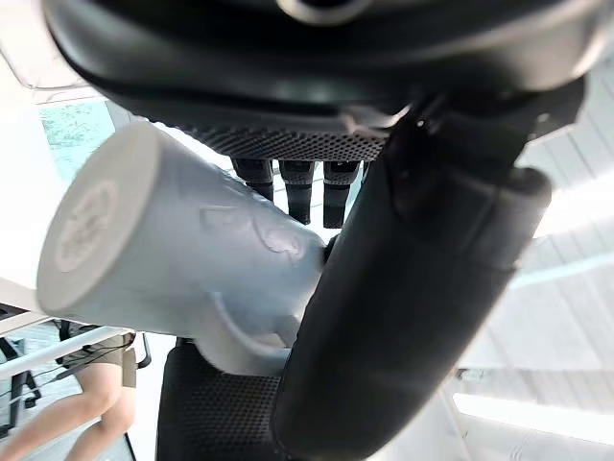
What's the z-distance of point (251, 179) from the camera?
approx. 121 mm
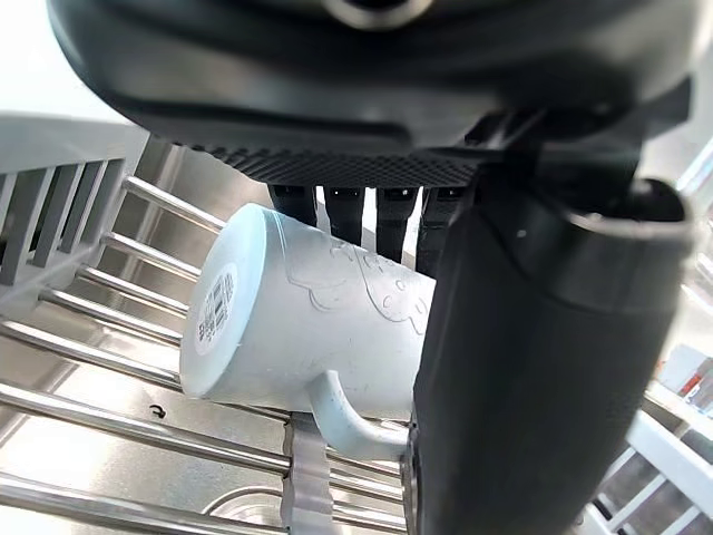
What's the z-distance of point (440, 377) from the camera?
approx. 64 mm
